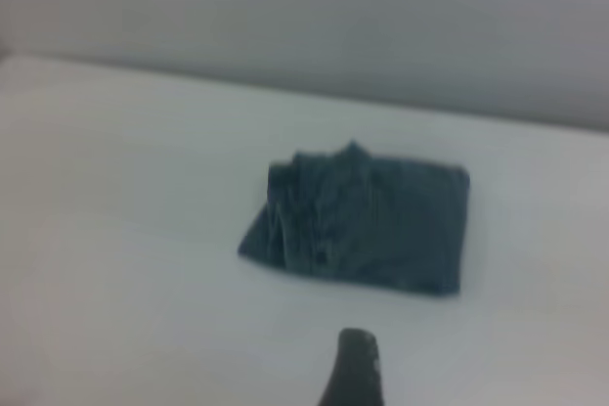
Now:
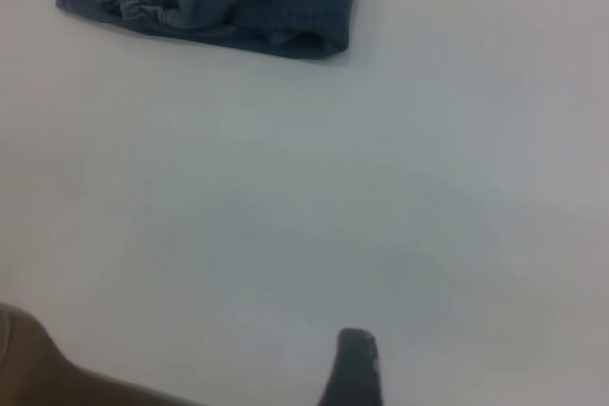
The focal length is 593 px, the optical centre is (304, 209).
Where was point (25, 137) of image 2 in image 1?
[224, 367]
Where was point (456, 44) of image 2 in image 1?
[550, 285]
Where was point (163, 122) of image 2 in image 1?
[320, 355]
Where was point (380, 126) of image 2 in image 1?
[490, 362]
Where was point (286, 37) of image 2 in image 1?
[410, 283]
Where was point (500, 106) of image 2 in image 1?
[590, 345]
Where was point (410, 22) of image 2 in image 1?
[509, 264]
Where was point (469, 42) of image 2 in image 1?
[561, 283]
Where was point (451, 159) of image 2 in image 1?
[550, 395]
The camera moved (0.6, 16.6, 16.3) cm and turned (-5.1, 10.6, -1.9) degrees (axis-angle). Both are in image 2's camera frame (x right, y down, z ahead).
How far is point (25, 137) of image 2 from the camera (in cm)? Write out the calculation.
Same point in image 1: (224, 367)
Lens distortion: small
With the camera's turn undone = (224, 367) rotated by (5.1, -10.6, 1.9) degrees = (106, 313)
Disparity in y = 313 − 137 = 176 px
Pixels from centre = 313 − 209 = 104 px
Depth = (focal length × move down − pixels from centre × move ahead) / disparity = (593 × 16.6 − 104 × 16.3) / 176 = (9843.8 − 1695.2) / 176 = 8148.6 / 176 = 46.3 cm
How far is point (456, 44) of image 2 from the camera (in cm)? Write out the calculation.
Same point in image 1: (550, 285)
Lens distortion: small
With the camera's turn undone = (550, 285) rotated by (5.1, -10.6, 1.9) degrees = (426, 235)
Disparity in y = 235 − 44 = 191 px
Pixels from centre = 235 − 209 = 26 px
Depth = (focal length × move down − pixels from centre × move ahead) / disparity = (593 × 16.6 − 26 × 16.3) / 191 = (9843.8 − 423.8) / 191 = 9420 / 191 = 49.3 cm
